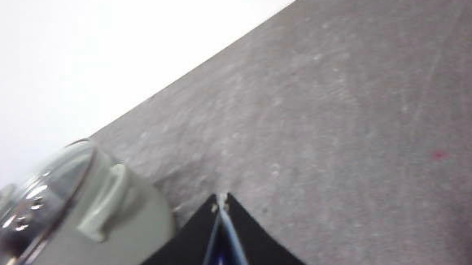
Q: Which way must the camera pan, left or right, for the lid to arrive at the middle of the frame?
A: left
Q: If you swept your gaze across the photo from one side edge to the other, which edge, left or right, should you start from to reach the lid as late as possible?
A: right
